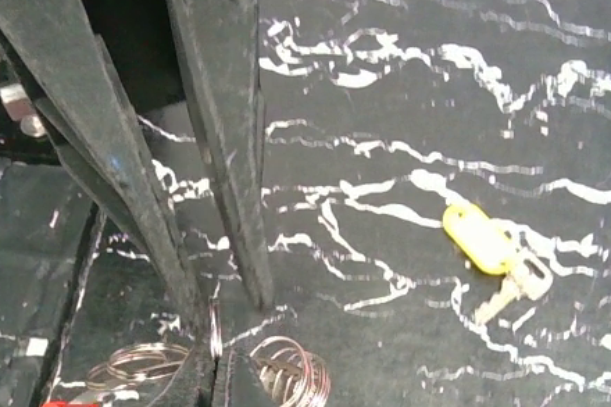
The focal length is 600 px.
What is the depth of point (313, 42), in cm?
40.7
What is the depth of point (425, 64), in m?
0.397
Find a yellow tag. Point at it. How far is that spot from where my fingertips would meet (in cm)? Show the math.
Where the fingertips would meet: at (217, 359), depth: about 14.9 cm
Yellow tag: at (483, 241), depth: about 33.1 cm
Ahead = object depth - fingertip depth = 33.1 - 14.9 = 18.2 cm
Right of the fingertips: about 13.7 cm
Down from the fingertips: about -4.4 cm
Total distance = sqrt(ahead^2 + right^2 + down^2) = sqrt(18.2^2 + 13.7^2 + (-4.4)^2) = 23.2 cm
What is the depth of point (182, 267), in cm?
14.9
